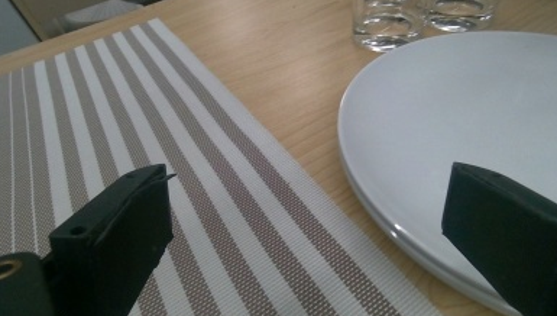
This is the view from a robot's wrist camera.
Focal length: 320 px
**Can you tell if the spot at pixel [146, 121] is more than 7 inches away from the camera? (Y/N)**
Y.

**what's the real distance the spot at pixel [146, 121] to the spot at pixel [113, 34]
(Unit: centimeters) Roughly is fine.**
Roughly 20 centimeters in a straight line.

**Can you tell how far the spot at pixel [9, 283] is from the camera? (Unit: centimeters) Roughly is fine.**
Around 5 centimeters.

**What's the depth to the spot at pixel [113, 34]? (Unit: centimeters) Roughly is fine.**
Close to 38 centimeters.

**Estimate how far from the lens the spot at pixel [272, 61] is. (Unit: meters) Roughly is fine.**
Roughly 0.29 meters.

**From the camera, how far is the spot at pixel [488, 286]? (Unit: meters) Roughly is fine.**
Estimated at 0.11 meters.

